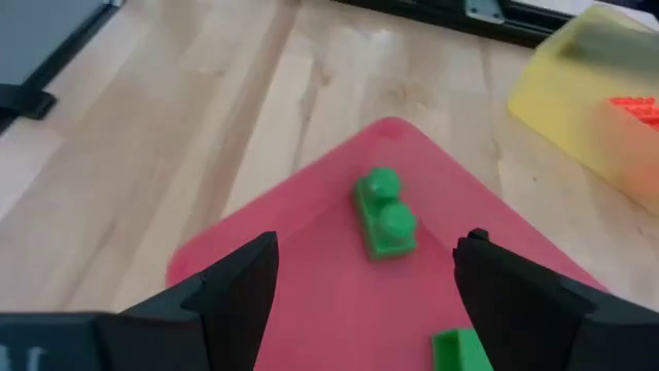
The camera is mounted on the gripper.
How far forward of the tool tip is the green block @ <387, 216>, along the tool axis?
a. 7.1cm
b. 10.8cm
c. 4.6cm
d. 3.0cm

b

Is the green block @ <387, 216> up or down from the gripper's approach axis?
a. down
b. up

a

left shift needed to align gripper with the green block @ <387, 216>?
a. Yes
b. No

b

